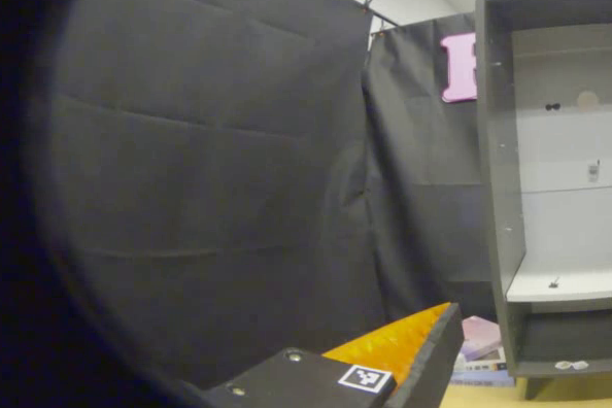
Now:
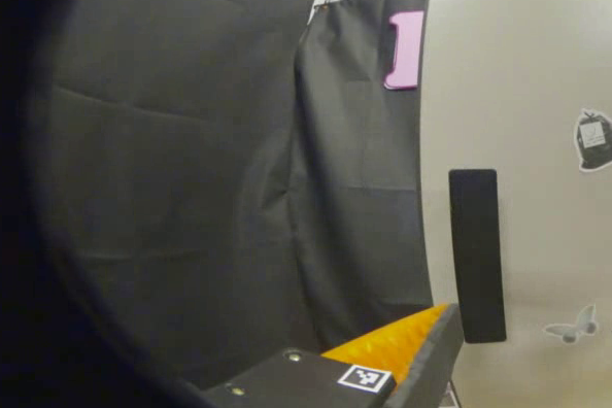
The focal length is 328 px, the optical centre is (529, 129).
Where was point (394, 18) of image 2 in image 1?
[444, 41]
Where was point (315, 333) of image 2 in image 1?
[384, 311]
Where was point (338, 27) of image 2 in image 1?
[396, 51]
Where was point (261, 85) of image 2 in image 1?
[335, 104]
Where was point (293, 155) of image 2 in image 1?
[367, 161]
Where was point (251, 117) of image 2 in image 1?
[330, 132]
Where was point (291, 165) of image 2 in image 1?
[366, 169]
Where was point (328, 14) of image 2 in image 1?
[385, 41]
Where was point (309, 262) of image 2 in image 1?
[383, 249]
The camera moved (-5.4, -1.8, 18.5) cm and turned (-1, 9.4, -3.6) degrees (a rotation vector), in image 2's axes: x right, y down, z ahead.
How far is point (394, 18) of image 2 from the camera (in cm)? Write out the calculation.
Same point in image 1: (444, 41)
Lens distortion: too large to triangulate
Estimated depth ≈ 104.8 cm
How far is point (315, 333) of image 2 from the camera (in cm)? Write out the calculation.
Same point in image 1: (384, 311)
Lens distortion: too large to triangulate
Estimated depth ≈ 69.0 cm
